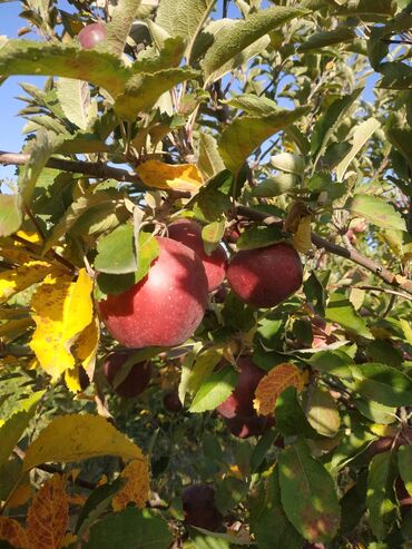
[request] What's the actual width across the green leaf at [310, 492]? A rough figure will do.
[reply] 4 cm
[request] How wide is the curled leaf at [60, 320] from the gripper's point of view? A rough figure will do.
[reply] 4 cm
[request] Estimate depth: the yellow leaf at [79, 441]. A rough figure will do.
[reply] 45 cm
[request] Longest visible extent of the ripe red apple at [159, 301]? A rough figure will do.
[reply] 8 cm
